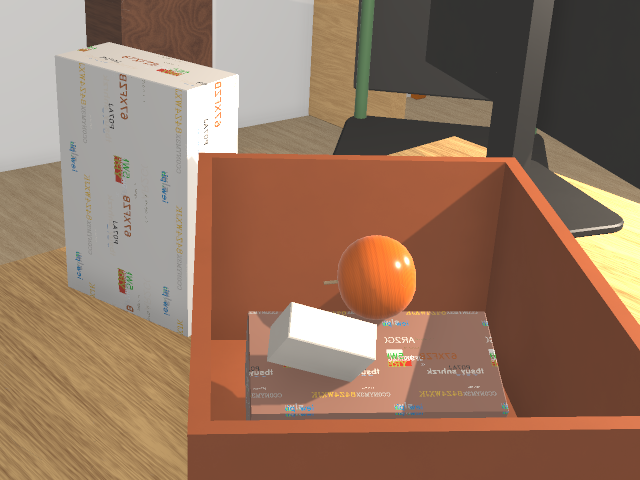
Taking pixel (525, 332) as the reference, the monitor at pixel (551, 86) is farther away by 329 millimetres.
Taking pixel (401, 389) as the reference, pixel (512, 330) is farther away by 116 millimetres.
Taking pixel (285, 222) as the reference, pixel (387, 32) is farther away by 1396 millimetres.
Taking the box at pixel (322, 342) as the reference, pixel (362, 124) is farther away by 1619 millimetres.
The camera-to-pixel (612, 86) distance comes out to 1017 millimetres.
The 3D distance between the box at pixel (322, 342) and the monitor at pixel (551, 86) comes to 565 millimetres.
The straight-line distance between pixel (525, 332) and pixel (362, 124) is 1533 millimetres.
